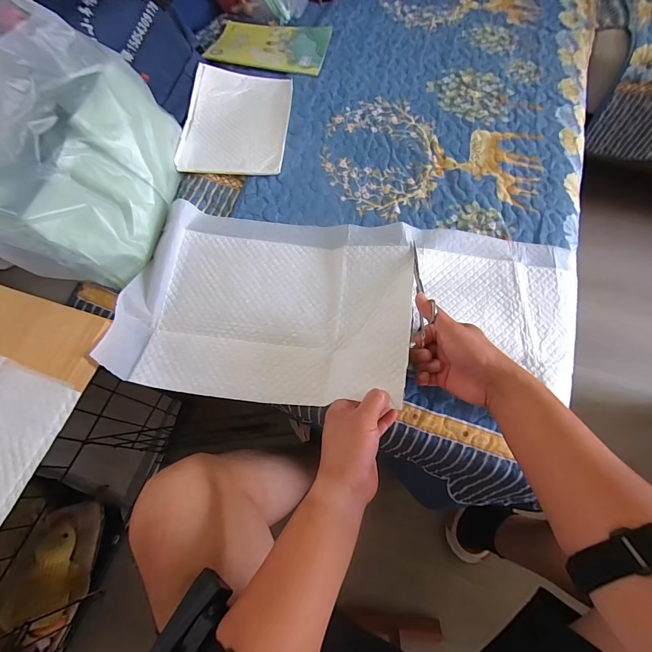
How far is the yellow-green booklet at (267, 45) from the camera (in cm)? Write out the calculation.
Endpoints: (208, 47), (324, 60)
Real size ≈ 26.8 cm
Apparent size = √((324 − 208)² + (60 − 47)²) = 117 px
Focal length ≈ 340 px
Depth = focal length × real size ÷ apparent size = 340 × 26.8 ÷ 117 = 77.9 cm
